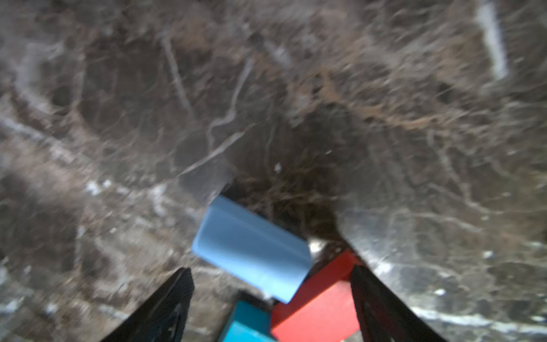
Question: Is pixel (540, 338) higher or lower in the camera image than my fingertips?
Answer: Pixel (540, 338) is lower in the camera image.

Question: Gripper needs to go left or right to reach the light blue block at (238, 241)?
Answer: Left, as far as I can tell.

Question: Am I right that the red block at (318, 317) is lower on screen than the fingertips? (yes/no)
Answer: Yes.

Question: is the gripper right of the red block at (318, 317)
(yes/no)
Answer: no

